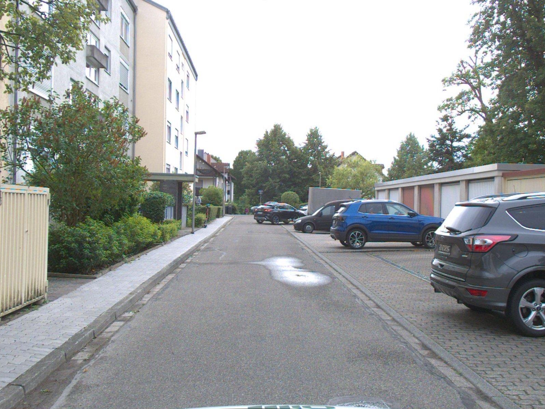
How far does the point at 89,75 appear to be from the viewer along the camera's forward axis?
2618 cm

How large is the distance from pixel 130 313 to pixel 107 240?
11.2 ft

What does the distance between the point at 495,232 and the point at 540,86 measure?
35.0m

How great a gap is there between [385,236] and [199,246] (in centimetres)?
626

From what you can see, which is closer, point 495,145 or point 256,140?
point 495,145

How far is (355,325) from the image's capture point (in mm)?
7028

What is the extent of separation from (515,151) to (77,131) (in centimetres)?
3129

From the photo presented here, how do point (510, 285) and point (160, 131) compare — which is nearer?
point (510, 285)

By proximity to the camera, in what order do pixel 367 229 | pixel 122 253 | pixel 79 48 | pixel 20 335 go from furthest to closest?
pixel 367 229 > pixel 122 253 > pixel 79 48 > pixel 20 335

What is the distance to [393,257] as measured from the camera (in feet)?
52.5

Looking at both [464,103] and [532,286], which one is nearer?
[532,286]

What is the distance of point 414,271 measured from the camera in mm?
12971

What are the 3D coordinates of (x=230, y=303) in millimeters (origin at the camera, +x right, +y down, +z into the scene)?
(-645, 1442, 8446)

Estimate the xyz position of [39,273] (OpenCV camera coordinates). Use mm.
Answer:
(-3172, 898, 7427)

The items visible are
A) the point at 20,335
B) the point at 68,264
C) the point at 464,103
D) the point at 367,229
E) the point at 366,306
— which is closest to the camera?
the point at 20,335

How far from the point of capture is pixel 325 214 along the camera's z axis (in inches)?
1200

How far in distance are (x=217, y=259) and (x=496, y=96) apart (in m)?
35.0

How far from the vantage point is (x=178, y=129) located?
42318 mm

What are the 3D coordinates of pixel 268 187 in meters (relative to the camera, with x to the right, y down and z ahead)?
(-0.45, -2.03, 69.92)

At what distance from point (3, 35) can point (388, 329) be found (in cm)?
584

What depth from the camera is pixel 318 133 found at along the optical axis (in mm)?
72919

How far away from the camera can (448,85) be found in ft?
146

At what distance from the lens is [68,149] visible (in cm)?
1083
